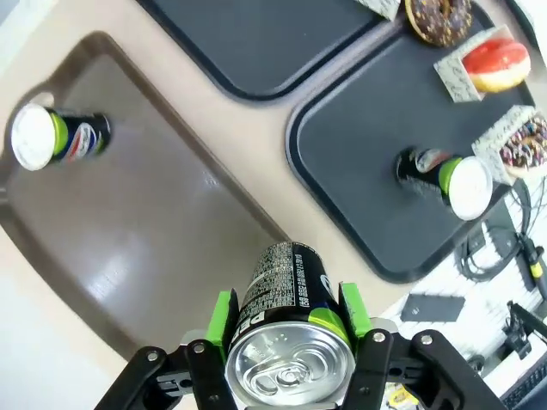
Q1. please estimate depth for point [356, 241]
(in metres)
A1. 0.354 metres

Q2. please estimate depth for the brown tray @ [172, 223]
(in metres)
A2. 0.342 metres

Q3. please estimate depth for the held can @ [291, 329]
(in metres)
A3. 0.101 metres

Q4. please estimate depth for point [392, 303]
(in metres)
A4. 0.389 metres

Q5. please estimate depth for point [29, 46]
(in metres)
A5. 0.275 metres

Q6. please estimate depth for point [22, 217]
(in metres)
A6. 0.330 metres

